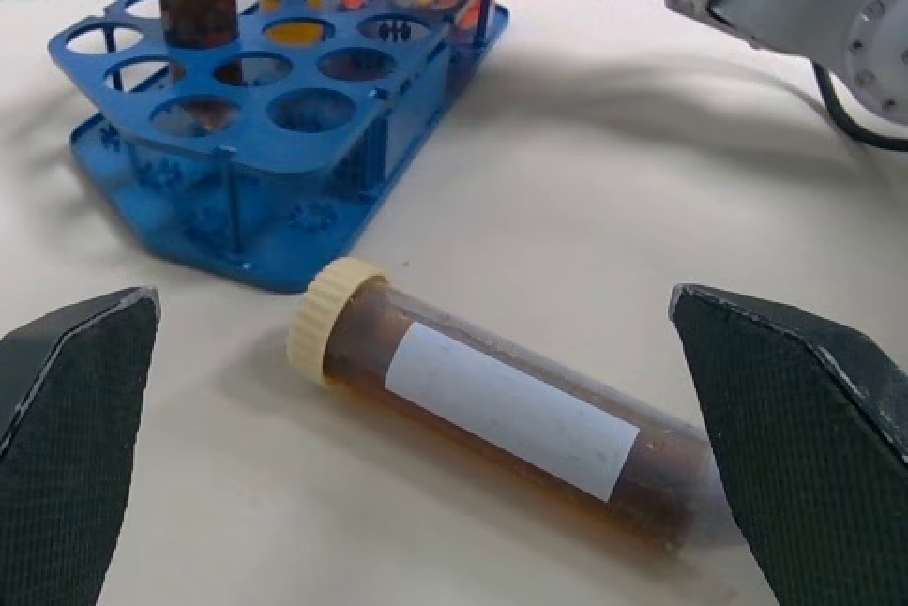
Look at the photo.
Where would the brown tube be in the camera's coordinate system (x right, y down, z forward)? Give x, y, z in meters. [0.054, 0.044, 0.156]
